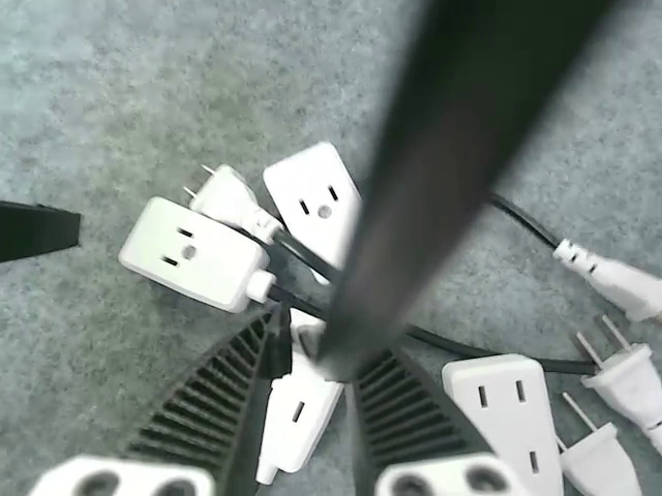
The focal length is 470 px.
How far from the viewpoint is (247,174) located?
207 mm

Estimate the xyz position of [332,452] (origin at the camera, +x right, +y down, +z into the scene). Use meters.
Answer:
(-0.003, 0.073, 0.168)

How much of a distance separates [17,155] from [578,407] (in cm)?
25.9

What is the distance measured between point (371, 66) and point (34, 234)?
15.9 cm

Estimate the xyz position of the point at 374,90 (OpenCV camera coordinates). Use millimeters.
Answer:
(16, -74, 219)

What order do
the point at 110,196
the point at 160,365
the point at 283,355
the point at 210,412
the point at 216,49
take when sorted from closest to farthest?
the point at 210,412, the point at 283,355, the point at 160,365, the point at 110,196, the point at 216,49

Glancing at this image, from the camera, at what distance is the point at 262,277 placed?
174mm

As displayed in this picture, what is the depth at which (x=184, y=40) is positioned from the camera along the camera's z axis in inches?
9.19

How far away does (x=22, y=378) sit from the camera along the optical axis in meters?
0.18

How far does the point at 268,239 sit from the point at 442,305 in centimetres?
7.3

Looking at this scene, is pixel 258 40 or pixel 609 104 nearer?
pixel 609 104

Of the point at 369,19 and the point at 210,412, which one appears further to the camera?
the point at 369,19

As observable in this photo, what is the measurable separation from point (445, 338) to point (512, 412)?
3.8 centimetres

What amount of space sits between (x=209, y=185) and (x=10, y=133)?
11.1 cm

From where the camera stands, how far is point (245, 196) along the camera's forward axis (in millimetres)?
181

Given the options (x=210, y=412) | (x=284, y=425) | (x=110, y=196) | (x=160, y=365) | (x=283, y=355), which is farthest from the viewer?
(x=110, y=196)

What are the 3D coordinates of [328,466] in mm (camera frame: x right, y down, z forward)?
(-5, 78, 167)

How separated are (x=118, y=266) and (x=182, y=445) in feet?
0.44

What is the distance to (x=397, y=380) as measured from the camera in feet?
0.33

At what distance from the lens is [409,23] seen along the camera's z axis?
0.760 feet

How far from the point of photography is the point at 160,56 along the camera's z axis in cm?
23.1

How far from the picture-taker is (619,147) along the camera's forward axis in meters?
0.20

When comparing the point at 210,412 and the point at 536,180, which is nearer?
the point at 210,412
